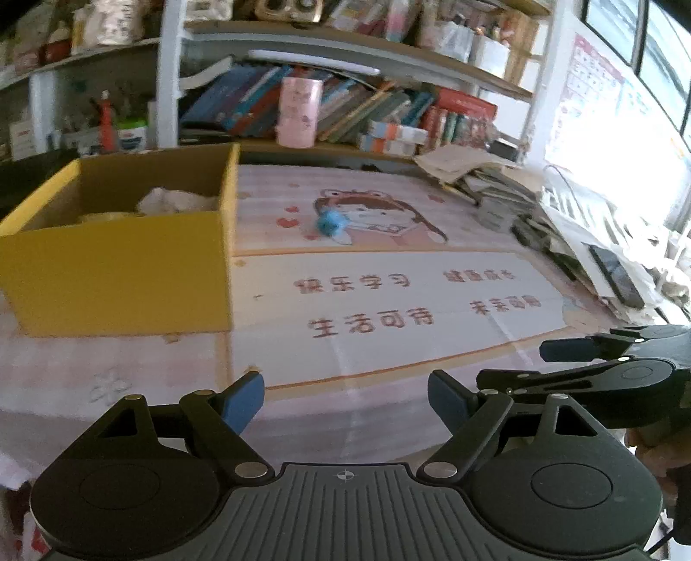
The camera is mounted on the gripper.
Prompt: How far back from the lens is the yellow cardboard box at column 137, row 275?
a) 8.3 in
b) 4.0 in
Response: a

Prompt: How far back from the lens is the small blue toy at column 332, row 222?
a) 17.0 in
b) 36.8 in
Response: a

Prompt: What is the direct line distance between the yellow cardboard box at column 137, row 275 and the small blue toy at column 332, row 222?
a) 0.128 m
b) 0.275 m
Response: b

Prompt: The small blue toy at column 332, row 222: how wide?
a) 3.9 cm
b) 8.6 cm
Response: a

